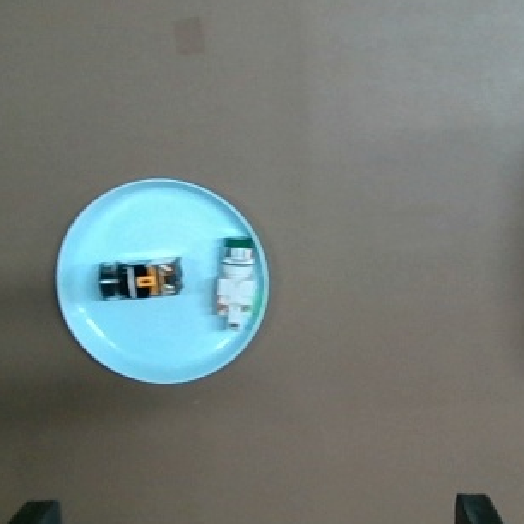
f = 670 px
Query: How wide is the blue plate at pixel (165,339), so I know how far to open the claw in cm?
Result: 18.7
